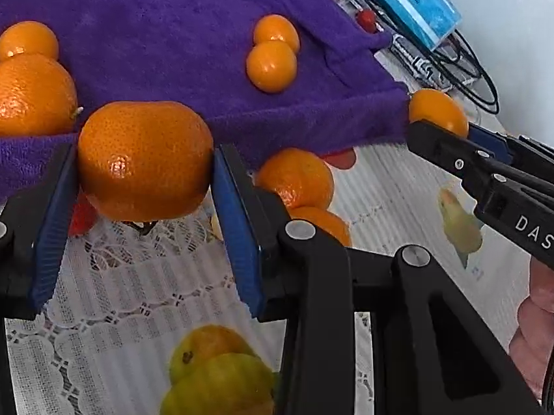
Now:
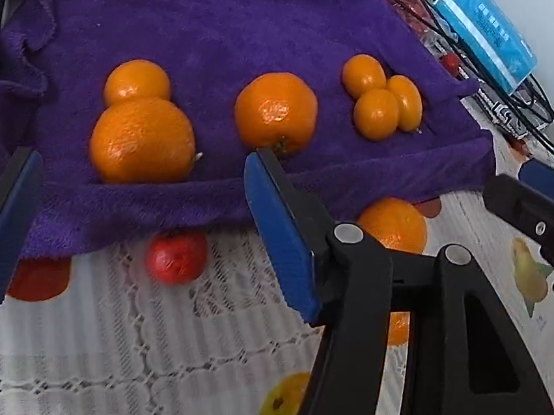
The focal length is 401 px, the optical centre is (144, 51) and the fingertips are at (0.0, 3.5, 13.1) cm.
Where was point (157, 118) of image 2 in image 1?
[34, 73]
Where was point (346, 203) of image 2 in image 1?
[244, 153]
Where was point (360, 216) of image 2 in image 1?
[262, 167]
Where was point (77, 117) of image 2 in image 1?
out of view
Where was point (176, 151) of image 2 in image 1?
[53, 104]
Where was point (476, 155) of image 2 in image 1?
[390, 106]
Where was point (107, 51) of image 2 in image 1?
[4, 16]
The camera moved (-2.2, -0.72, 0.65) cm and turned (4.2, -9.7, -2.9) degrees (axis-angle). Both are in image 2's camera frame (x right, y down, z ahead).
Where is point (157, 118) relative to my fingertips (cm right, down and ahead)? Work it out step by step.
Match in image 1: (34, 73)
Lens distortion: small
Without the rotation = (34, 73) rotated by (-4.2, 9.7, 2.9) degrees = (102, 98)
Parallax in x = 102 − 157 = -55 px
Pixels from centre = 102 − 144 = -42 px
Depth = (focal length × move right − pixels from centre × move ahead) / parallax = (401 × (-2.2) − (-42) × 0.65) / (-55) = (-882.2 − (-27.3)) / (-55) = -854.9 / (-55) = 15.5 cm
Right of the camera = (x − centre x) × depth / focal length = (157 − 144) × 15.5 / 401 = 0.5 cm
Down from the camera = (y − centre y) × depth / focal length = (118 − 51) × 15.5 / 401 = 2.6 cm
From the fingertips = (right, down, depth) − fingertips = (0.5, 2.6, 15.5) − (0.0, 3.5, 13.1) = (0.5, -0.9, 2.4) cm
Would closing now pinch that exact spot? no
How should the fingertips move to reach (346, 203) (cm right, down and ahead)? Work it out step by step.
Match in image 1: (244, 153)
Lens distortion: too large to triangulate
Depth ≈ 16.9 cm
Right of the camera ≈ 9.9 cm
Down from the camera ≈ 7.5 cm
From the fingertips = (right, down, depth) − fingertips = (9.9, 7.5, 16.9) − (0.0, 3.5, 13.1) = (9.9, 4.0, 3.8) cm
Would closing now pinch that exact spot? no
